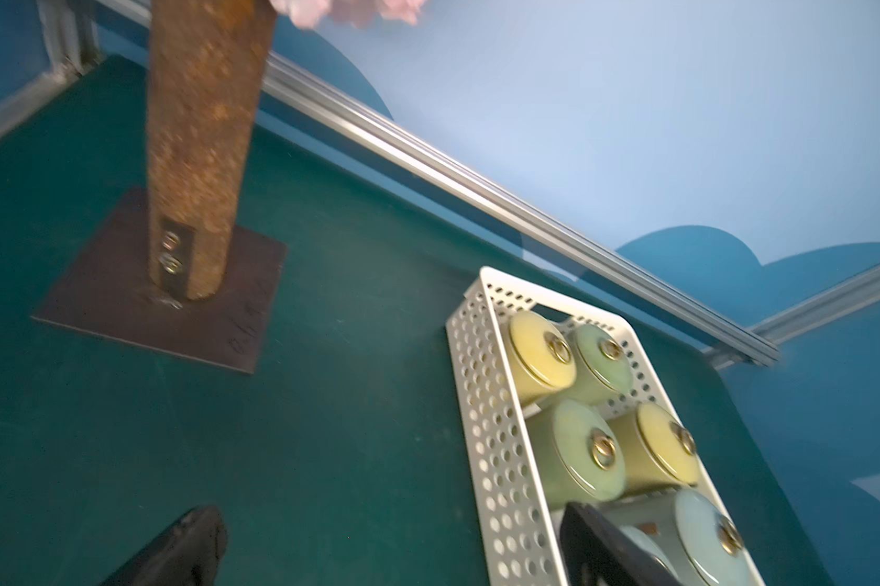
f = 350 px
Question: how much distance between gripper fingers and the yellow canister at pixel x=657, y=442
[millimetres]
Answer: 345 millimetres

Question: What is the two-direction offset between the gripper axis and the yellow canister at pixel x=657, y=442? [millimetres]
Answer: Right 245 millimetres and down 165 millimetres

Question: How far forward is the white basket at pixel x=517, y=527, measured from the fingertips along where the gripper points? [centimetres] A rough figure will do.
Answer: 10 centimetres

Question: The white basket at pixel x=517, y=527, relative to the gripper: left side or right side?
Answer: Right

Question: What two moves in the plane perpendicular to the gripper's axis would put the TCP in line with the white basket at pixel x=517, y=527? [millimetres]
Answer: Right 90 millimetres and down 165 millimetres

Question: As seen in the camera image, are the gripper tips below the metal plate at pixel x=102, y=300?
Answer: Yes

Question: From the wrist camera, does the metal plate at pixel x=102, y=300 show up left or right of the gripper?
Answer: Left

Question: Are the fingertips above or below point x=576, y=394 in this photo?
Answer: Below

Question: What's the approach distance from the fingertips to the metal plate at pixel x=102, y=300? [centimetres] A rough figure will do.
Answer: 16 centimetres

